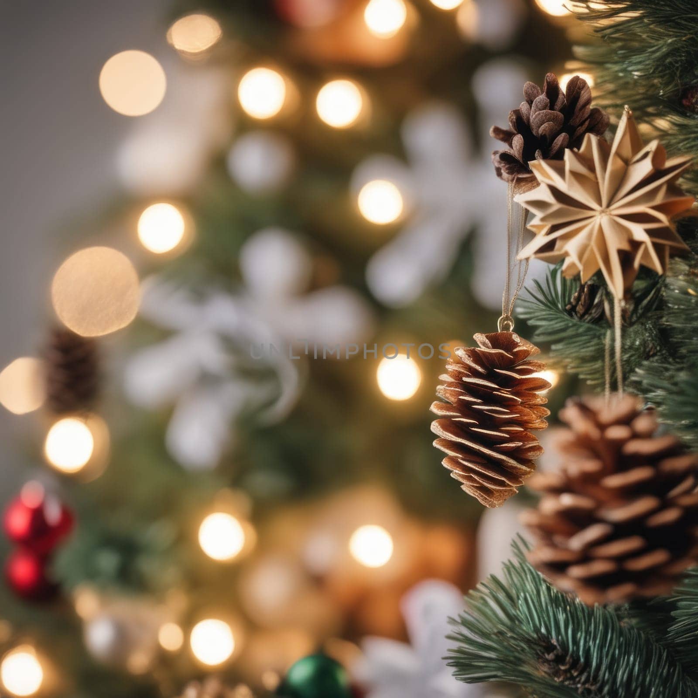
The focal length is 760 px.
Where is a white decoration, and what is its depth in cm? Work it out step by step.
Location: (445, 196)
Endpoints: (410, 303), (487, 64)
Apparent size = √((487 - 410)² + (303 - 64)²) = 251 px
Physical size ≈ 18.9 cm
Depth = focal length × physical size / apparent size = 760 × 18.9 / 251 = 57.2 cm
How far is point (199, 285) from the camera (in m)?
0.593
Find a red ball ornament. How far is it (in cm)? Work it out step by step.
Location: (29, 575)
Endpoints: (12, 553), (46, 598)
Apparent size = √((46 - 12)² + (598 - 553)²) = 56 px
Physical size ≈ 4.6 cm
Depth = focal length × physical size / apparent size = 760 × 4.6 / 56 = 62.4 cm
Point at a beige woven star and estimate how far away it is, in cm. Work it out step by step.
Location: (607, 208)
Endpoints: (519, 255), (689, 163)
Apparent size = √((689 - 519)² + (255 - 163)²) = 193 px
Physical size ≈ 8.3 cm
Depth = focal length × physical size / apparent size = 760 × 8.3 / 193 = 32.7 cm
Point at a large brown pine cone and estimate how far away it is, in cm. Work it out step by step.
Location: (491, 416)
Endpoints: (484, 504), (498, 332)
Apparent size = √((498 - 484)² + (504 - 332)²) = 173 px
Physical size ≈ 8.0 cm
Depth = focal length × physical size / apparent size = 760 × 8.0 / 173 = 35.1 cm
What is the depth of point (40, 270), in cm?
73.6
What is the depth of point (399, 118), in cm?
60.7
